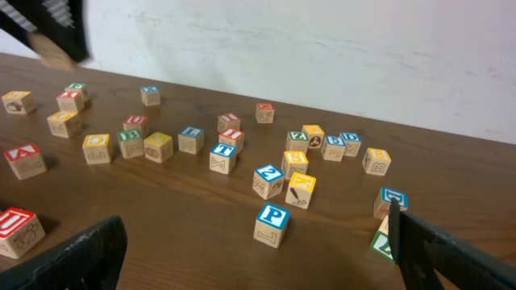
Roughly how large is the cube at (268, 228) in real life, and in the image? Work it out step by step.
True span ≈ 4.2 cm
Opposite edges: (263, 242), (278, 206)
Span in pixels = √((278 - 263)² + (242 - 206)²) = 39 px
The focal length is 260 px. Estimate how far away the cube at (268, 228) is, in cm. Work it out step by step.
Depth = focal length · true span / span in pixels = 260 · 4.2 / 39 = 28.0 cm
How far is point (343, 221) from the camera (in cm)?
32.2
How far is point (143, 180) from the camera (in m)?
0.349
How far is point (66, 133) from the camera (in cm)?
40.4
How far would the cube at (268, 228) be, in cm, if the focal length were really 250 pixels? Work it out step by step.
Depth = focal length · true span / span in pixels = 250 · 4.2 / 39 = 26.9 cm
